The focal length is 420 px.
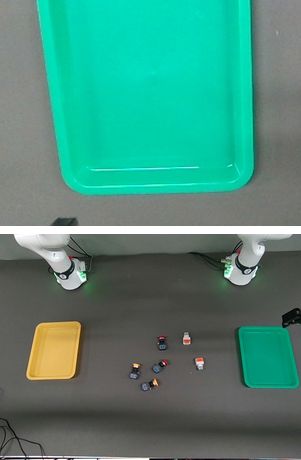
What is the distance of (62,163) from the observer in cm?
60.0

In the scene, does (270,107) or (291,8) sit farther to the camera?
(270,107)

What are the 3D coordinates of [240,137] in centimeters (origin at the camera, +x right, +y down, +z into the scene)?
(12.1, 3.3, 55.0)

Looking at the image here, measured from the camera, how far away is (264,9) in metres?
0.516

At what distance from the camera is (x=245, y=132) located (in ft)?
1.773

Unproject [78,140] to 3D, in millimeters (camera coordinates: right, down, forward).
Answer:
(-96, 37, 603)

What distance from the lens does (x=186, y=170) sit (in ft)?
1.951

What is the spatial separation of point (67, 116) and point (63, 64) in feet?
0.225

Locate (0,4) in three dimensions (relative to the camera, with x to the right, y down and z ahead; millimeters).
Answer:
(-193, -143, 578)

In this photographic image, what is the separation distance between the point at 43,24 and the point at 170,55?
16.3 cm

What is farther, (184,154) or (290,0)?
(184,154)

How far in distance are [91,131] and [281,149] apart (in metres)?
0.267

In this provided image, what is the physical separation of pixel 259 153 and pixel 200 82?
13.2 centimetres

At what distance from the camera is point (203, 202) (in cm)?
61.4

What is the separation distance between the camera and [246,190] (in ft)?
1.953

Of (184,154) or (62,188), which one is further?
(62,188)

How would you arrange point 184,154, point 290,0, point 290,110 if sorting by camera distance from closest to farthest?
point 290,0 < point 290,110 < point 184,154

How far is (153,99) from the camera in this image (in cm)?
57.7

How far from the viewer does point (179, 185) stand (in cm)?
58.3

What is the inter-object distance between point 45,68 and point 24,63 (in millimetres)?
29

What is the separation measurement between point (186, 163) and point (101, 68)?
178mm

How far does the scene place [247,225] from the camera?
2.009 feet

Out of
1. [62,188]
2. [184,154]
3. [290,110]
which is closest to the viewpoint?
[290,110]
